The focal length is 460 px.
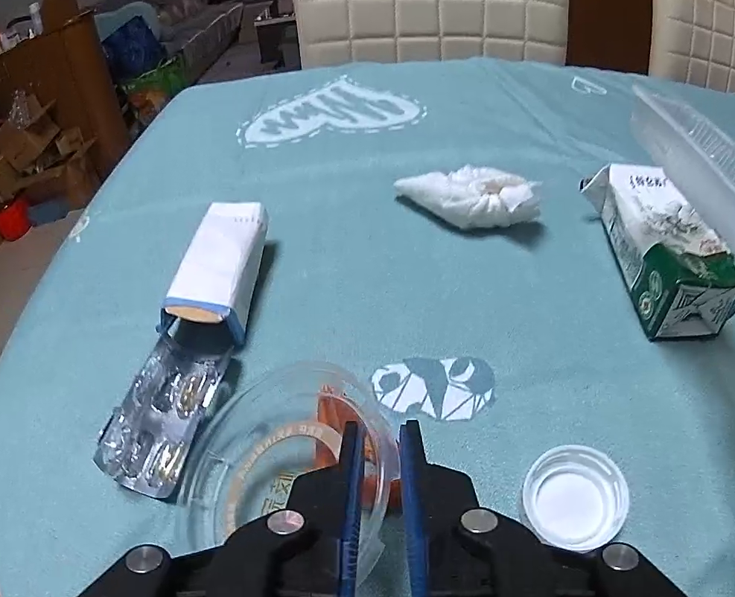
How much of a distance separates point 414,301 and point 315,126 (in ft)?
0.73

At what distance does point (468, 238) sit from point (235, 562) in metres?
0.22

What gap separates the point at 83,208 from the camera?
1870 millimetres

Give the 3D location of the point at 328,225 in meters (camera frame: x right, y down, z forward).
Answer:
(-0.023, -0.043, 0.268)

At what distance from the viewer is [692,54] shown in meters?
0.57

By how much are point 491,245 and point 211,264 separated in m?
0.15

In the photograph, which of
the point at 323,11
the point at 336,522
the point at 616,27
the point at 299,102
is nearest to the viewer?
the point at 336,522

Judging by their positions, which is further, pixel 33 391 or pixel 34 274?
pixel 34 274

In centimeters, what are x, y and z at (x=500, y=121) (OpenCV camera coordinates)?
(11.3, -15.3, 36.2)

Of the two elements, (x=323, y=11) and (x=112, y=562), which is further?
(x=323, y=11)

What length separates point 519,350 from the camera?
7.64 inches

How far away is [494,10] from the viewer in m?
0.54

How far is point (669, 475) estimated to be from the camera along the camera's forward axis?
14.3 centimetres

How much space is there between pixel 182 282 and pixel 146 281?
6.7 cm

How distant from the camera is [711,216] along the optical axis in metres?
0.13

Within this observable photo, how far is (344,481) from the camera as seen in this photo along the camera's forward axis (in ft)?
0.30

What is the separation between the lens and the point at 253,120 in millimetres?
400

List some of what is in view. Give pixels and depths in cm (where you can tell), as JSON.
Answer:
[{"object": "white lid", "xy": [576, 496], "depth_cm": 14.3}, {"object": "blister pack", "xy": [165, 416], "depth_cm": 17.0}, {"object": "crumpled tissue", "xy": [471, 196], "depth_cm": 24.1}, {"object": "clear plastic cup", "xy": [269, 446]}, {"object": "green-white carton", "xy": [668, 252], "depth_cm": 17.7}, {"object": "teal tablecloth", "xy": [530, 334], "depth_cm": 20.0}]
